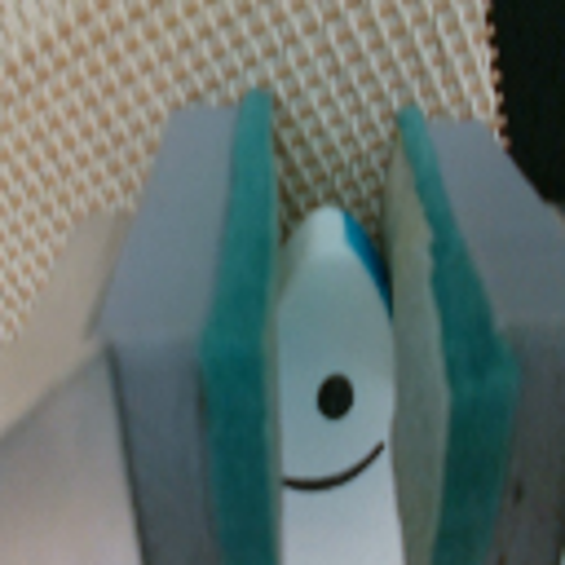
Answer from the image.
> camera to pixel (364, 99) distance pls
~9.0 centimeters
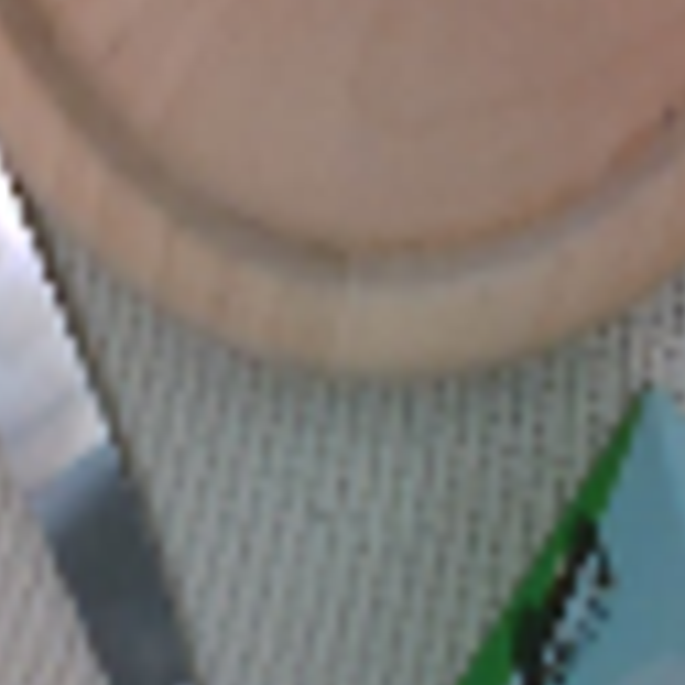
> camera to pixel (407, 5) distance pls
~16.1 centimeters
